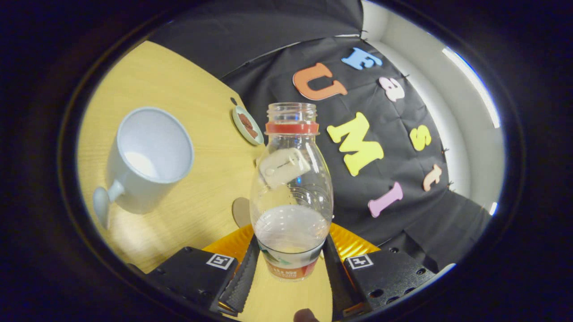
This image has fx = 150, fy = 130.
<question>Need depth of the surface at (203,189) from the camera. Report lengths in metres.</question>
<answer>Approximately 0.237m</answer>
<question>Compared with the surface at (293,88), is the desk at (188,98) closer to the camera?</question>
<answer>Yes</answer>
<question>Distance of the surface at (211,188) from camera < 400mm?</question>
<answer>Yes</answer>
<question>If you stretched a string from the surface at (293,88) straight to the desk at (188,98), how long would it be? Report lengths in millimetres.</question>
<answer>Approximately 659mm</answer>
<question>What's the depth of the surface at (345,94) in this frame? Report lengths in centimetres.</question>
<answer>Approximately 80.5cm</answer>
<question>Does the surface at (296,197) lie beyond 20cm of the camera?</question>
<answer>No</answer>
